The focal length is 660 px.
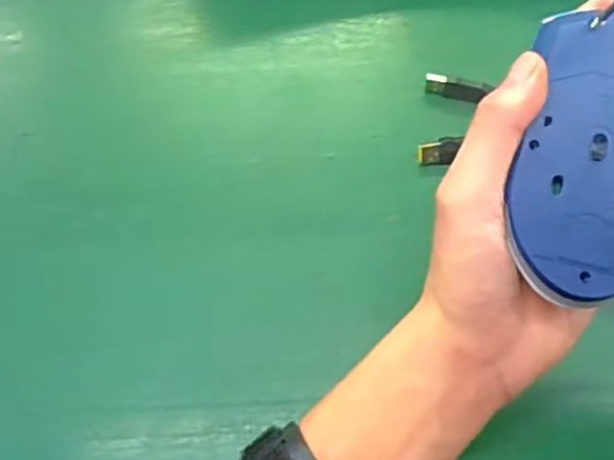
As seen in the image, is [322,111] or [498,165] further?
[322,111]

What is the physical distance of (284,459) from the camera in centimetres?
26.7

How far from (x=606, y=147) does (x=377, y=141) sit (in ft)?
0.614

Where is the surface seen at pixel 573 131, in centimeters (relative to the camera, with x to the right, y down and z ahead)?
(10.4, -3.9, 25.7)

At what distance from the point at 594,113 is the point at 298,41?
0.249 m

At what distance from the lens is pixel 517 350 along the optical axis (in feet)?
0.889

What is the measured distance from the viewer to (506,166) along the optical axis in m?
0.253

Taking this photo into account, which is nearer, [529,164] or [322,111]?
[529,164]

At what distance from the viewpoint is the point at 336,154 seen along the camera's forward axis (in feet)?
1.396

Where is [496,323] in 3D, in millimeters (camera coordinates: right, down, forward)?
(74, 36, 259)

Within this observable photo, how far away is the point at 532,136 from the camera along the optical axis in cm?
25.6

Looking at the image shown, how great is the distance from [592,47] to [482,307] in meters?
0.113

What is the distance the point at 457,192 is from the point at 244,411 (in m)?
0.171

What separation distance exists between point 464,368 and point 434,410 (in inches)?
0.80

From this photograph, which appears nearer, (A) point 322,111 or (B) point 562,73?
(B) point 562,73

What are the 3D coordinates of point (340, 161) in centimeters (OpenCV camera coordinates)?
(2.2, -4.4, 42.3)

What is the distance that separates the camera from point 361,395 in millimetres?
272

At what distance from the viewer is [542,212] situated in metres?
0.254

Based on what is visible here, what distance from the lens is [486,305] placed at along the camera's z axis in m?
0.256

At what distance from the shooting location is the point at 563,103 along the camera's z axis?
257 mm

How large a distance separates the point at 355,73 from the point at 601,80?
21.0cm
